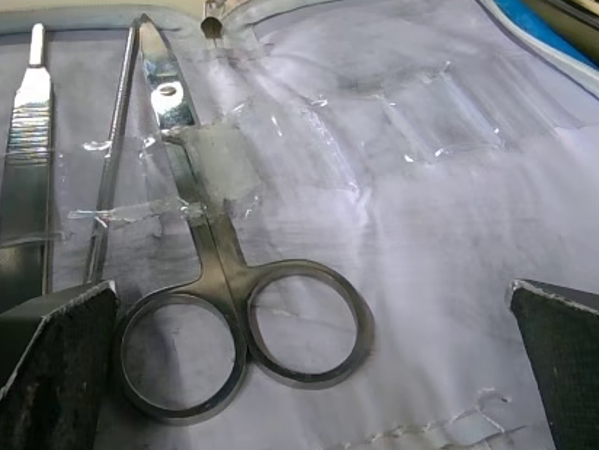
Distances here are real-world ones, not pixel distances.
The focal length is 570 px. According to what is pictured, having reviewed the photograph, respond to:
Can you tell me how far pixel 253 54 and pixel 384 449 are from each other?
10.9cm

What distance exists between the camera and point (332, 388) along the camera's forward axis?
0.300ft

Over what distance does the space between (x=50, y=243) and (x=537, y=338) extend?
87mm

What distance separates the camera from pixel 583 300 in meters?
0.082

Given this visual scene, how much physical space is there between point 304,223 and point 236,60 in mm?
61

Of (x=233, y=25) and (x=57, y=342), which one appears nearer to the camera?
(x=57, y=342)

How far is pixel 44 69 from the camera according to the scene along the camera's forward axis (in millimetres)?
142

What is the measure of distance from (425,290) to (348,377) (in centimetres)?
2.3

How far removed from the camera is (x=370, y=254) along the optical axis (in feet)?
0.361

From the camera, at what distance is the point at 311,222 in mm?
115

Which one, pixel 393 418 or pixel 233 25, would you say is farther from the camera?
pixel 233 25

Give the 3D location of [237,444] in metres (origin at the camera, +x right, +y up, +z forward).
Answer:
(-0.009, -0.033, 0.084)

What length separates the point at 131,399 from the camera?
86 mm

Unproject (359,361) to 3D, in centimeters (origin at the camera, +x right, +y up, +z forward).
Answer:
(1.0, -2.3, 9.5)

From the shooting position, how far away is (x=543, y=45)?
0.155m

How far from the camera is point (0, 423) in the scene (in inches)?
2.23

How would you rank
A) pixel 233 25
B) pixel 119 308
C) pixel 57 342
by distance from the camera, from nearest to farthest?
pixel 57 342 < pixel 119 308 < pixel 233 25

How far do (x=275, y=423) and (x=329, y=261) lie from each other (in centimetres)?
3.4

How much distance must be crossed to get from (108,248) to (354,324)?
49 mm

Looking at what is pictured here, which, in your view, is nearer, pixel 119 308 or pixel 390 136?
pixel 119 308

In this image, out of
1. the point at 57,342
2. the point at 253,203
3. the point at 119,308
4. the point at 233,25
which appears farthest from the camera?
the point at 233,25

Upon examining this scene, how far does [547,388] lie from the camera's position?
8.8cm

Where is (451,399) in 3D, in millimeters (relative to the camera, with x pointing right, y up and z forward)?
(24, -28, 91)
